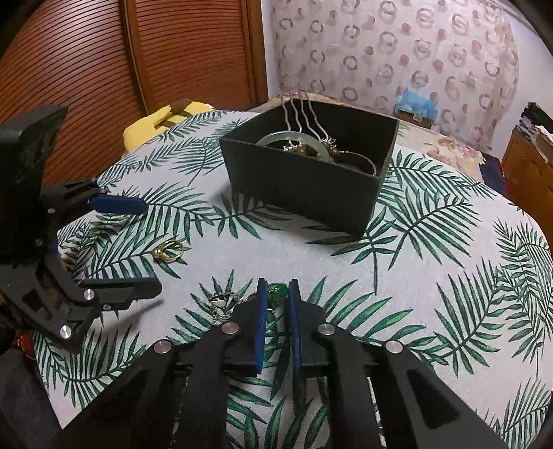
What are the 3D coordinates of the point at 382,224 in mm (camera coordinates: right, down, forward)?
(86, 0, 164)

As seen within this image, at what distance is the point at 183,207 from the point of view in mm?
198

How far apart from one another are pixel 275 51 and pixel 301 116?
220.9cm

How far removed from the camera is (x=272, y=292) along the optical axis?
0.129 meters

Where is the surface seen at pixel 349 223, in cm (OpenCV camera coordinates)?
(5.2, -0.1, 15.0)

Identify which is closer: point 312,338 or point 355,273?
point 312,338

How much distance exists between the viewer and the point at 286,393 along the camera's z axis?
0.090m

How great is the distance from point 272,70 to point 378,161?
88.76 inches

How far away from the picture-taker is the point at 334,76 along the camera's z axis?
1.643 metres

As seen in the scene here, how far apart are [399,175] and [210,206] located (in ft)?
0.648

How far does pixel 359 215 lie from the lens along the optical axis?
0.140 metres

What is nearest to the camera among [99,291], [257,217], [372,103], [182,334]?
[99,291]

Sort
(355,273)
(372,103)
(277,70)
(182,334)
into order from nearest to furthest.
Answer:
(182,334), (355,273), (372,103), (277,70)

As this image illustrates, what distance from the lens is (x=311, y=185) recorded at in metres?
0.146

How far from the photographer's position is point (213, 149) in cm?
27.3

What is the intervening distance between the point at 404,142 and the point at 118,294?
113.4cm

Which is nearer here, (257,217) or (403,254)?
(403,254)

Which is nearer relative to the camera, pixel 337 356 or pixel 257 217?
pixel 337 356

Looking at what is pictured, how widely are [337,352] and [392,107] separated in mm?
2116

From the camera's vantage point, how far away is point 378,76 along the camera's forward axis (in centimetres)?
143.2

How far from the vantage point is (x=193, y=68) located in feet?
2.571

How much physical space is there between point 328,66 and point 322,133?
6.475 feet

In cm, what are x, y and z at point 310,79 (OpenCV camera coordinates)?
(33.0, -142.1, 178.2)
